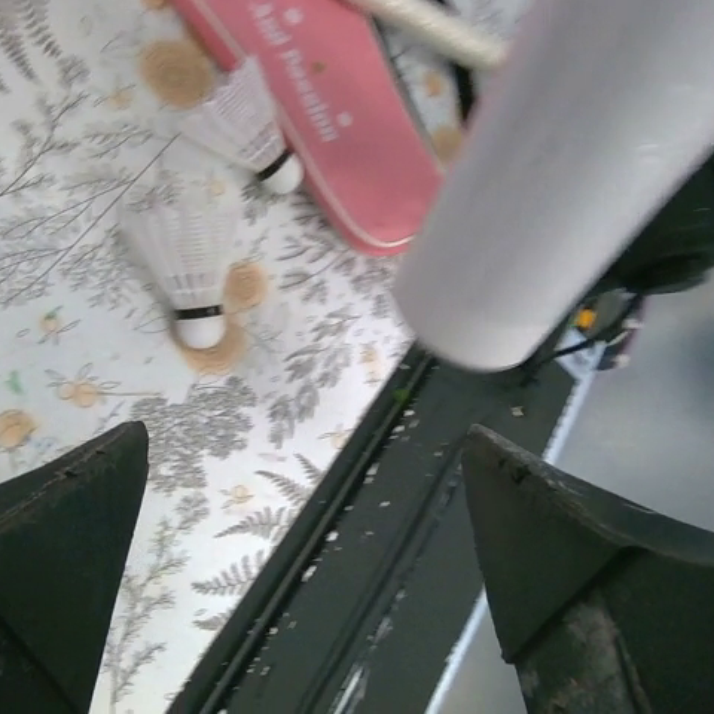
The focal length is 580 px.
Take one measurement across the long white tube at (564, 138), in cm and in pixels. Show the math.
Physical size ≈ 6.1 cm
Opposite edges: (497, 78), (651, 215)
Size in pixels = sqrt((651 - 497)^2 + (215 - 78)^2) = 206 px
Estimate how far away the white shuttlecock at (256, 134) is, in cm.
35.8
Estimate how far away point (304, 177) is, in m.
0.38
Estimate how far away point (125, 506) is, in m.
0.13
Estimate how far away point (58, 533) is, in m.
0.10
